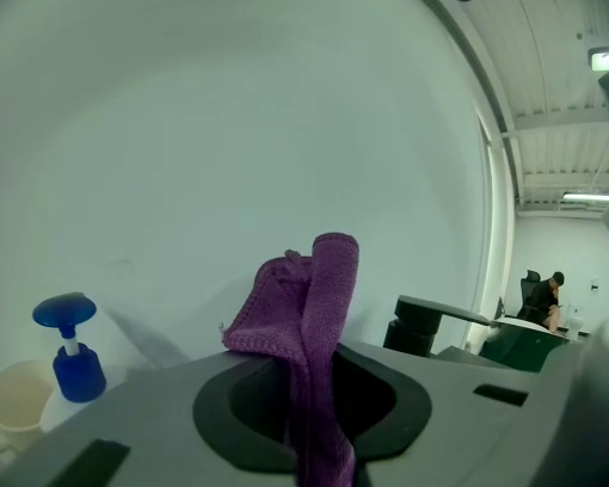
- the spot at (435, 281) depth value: 29.9 cm
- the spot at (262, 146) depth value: 13.8 cm
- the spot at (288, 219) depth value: 15.4 cm
